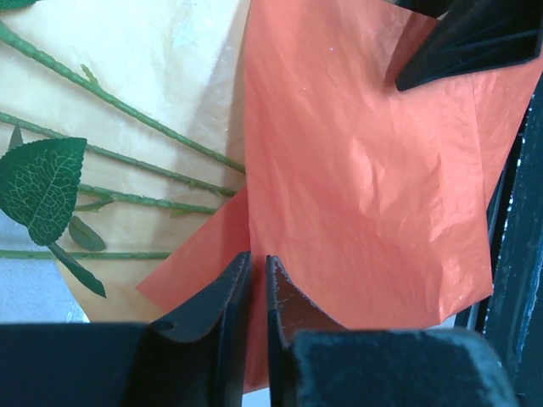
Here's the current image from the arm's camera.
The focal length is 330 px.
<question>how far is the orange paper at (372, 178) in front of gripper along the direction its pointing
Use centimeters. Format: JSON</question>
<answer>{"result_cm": 9.2}</answer>
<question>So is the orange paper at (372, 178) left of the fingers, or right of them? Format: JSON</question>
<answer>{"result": "right"}</answer>
